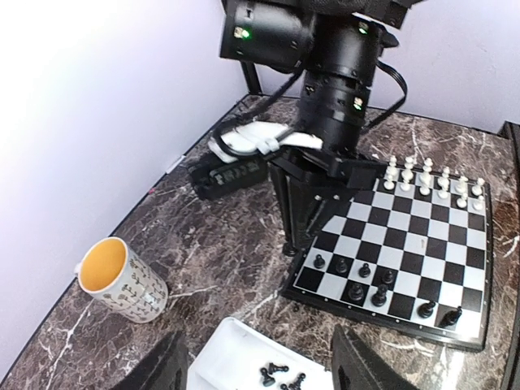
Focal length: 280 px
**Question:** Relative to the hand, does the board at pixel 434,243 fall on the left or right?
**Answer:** right

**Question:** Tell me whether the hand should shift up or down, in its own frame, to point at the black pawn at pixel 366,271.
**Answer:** down

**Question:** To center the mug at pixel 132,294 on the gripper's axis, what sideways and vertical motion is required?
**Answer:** left 6.4 in; down 6.5 in

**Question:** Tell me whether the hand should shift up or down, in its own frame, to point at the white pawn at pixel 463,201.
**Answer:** down

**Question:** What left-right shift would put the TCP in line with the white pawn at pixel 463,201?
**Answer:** right 12.7 in

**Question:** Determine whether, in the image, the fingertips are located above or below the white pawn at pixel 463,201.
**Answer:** below

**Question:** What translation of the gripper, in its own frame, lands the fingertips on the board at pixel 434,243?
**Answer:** right 9.8 in; down 4.2 in; forward 8.4 in

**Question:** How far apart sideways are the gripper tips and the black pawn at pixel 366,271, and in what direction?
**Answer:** right 5.5 in

